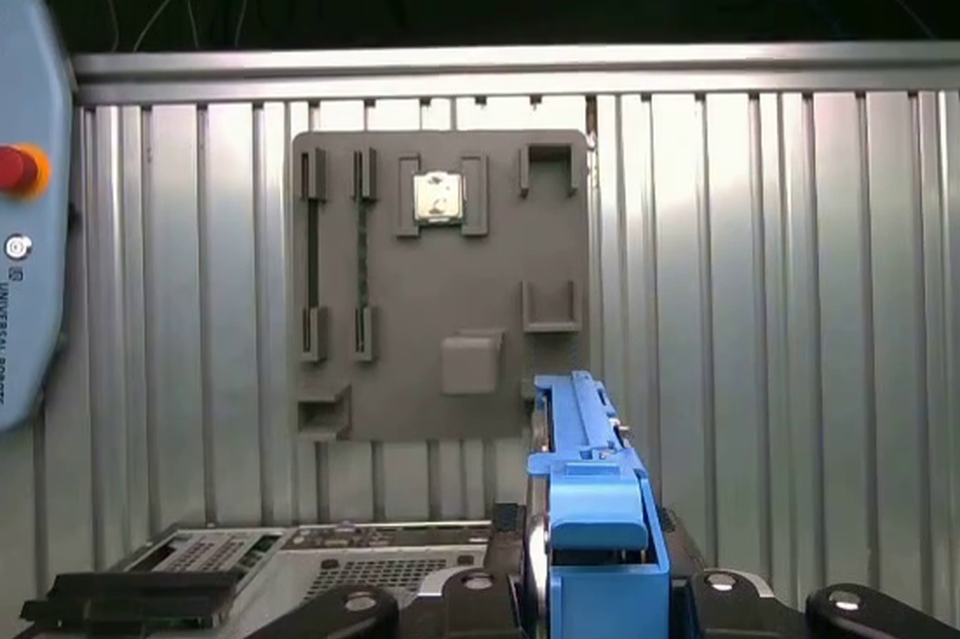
Input: Width across the grey fixture plate, please. [inches] Spell it out.
Output: eight inches
Input: Roughly how far is the grey fixture plate at (436,289) from the teach pendant at (21,218) in the actual scene? [inches] Spell it out.
Output: eleven inches
Input: The disk or the teach pendant: which one is farther away from the camera?
Output: the teach pendant
